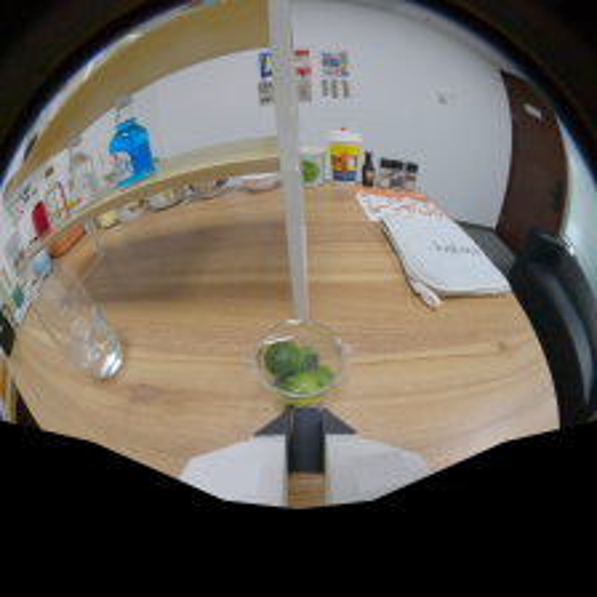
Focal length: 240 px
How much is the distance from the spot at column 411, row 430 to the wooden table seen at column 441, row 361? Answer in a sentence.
The estimated distance from the wooden table seen at column 441, row 361 to the spot at column 411, row 430 is 8 centimetres.

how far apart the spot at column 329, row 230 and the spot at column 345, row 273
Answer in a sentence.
The real-world distance between the spot at column 329, row 230 and the spot at column 345, row 273 is approximately 11 centimetres.

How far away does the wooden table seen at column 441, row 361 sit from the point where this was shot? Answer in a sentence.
Measured from the camera, the wooden table seen at column 441, row 361 is 19 centimetres away.

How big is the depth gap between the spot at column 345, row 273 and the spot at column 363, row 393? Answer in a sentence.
Relative to the camera, the spot at column 345, row 273 is deeper than the spot at column 363, row 393 by 11 centimetres.

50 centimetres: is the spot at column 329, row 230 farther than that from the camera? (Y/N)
N.

